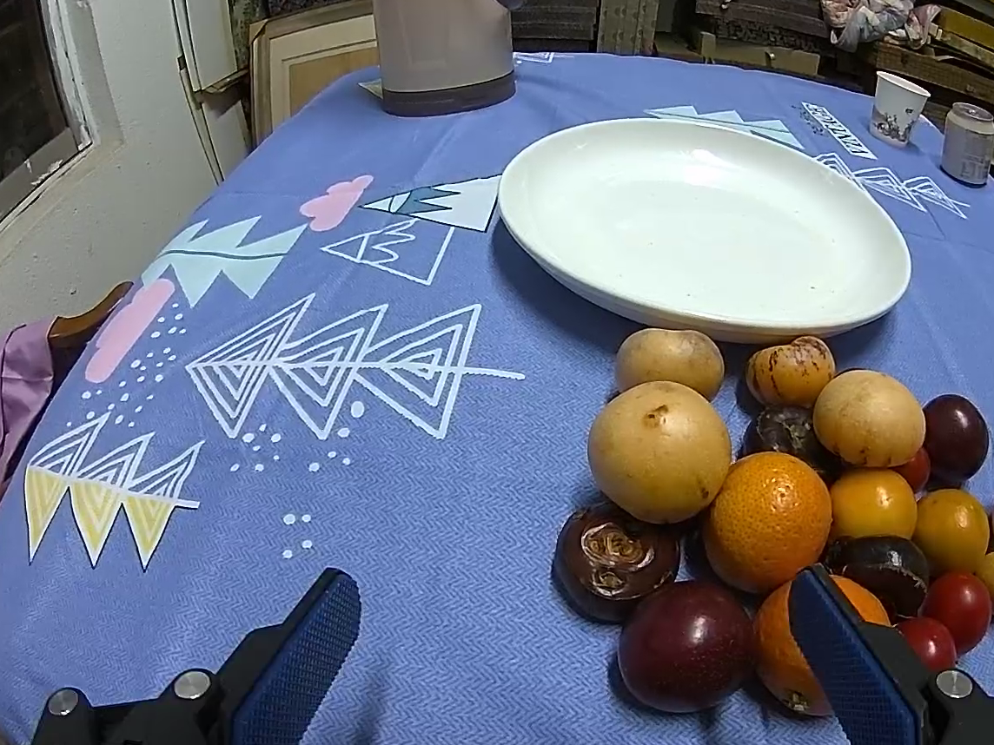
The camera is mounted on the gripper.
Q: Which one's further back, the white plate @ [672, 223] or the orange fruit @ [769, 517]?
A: the white plate
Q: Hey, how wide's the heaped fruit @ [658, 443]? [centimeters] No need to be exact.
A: 4 centimeters
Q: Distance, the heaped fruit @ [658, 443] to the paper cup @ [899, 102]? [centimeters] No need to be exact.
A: 61 centimeters
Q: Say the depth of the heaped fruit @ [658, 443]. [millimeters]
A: 157 millimeters
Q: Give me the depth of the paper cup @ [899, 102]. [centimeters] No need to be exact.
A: 47 centimeters
